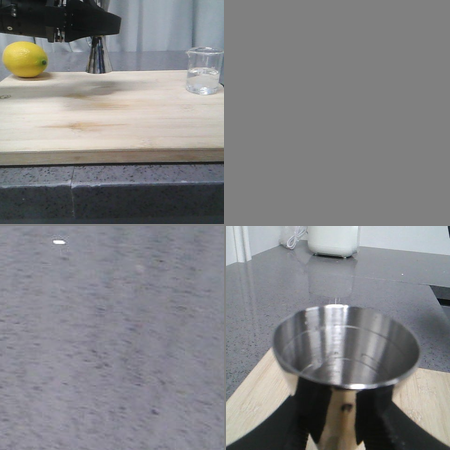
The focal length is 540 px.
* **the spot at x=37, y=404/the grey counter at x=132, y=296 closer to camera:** the spot at x=37, y=404
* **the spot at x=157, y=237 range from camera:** 0.482 m
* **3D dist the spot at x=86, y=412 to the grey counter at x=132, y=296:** 0.117 m
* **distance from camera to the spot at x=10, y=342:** 0.376 m
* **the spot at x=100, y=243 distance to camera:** 0.468 m
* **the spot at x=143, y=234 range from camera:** 0.484 m
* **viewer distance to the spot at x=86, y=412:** 0.344 m
